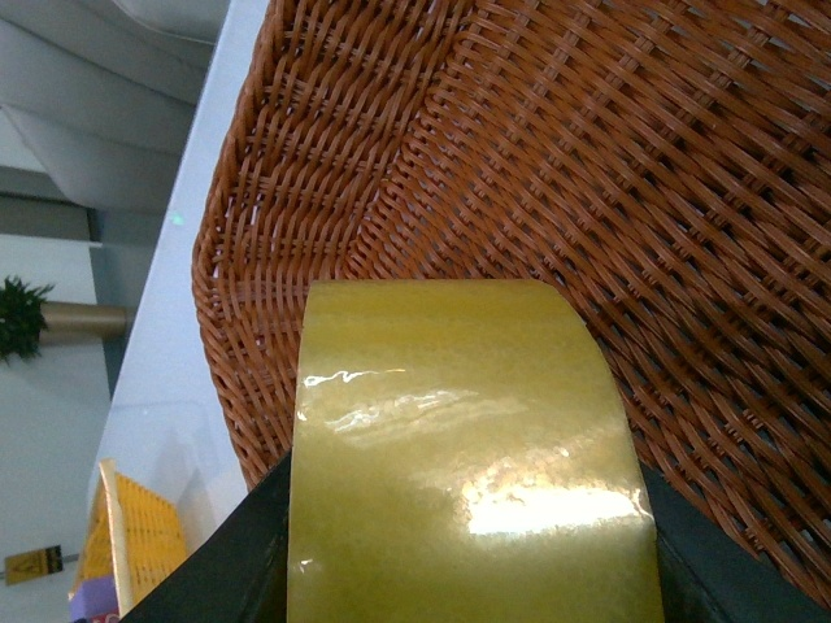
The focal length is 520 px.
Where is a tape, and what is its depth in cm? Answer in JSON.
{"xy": [461, 441], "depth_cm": 7.3}
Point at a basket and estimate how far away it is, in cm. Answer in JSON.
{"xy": [584, 169], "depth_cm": 15.1}
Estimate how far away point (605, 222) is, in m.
0.148
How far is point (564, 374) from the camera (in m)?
0.082
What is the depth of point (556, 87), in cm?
15.7
